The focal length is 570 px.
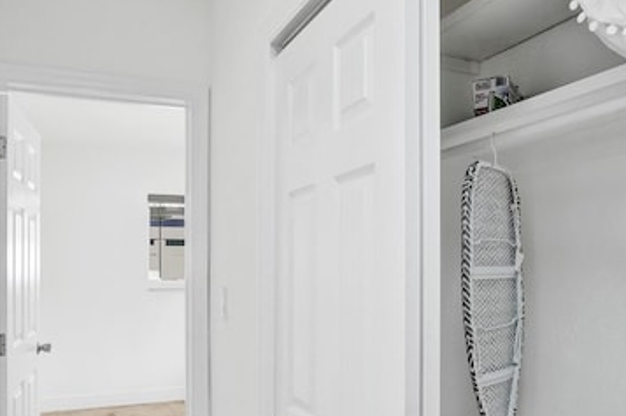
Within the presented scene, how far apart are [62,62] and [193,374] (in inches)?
52.8

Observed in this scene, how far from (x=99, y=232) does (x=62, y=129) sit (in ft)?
3.48

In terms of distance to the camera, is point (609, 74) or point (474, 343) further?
point (474, 343)

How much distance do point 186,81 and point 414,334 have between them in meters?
1.73

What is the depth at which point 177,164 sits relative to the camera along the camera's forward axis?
561 cm

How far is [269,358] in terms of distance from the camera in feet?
5.25

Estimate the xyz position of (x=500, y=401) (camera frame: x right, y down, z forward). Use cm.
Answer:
(56, 57, 164)

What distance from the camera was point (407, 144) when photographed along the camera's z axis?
3.38 feet

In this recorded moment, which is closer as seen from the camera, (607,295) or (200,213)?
(607,295)

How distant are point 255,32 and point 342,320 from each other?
1051mm

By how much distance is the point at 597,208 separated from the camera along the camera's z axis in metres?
1.62

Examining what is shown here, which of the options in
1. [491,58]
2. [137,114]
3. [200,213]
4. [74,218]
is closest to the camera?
[491,58]

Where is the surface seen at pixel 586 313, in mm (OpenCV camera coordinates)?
(805, 312, 1653)

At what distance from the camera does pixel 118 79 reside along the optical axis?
2.31 meters

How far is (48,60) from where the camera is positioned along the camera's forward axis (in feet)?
7.31

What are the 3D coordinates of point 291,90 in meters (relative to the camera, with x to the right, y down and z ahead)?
(-0.06, -0.31, 1.56)

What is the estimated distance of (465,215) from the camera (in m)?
1.51

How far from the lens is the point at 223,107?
2217 mm

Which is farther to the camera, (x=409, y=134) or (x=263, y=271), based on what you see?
(x=263, y=271)

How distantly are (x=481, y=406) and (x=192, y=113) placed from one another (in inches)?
63.3

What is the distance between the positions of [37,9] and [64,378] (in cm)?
384

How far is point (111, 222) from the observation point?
539 cm

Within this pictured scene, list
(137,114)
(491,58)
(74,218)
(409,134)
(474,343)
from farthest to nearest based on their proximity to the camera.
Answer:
(74,218) > (137,114) > (491,58) > (474,343) > (409,134)
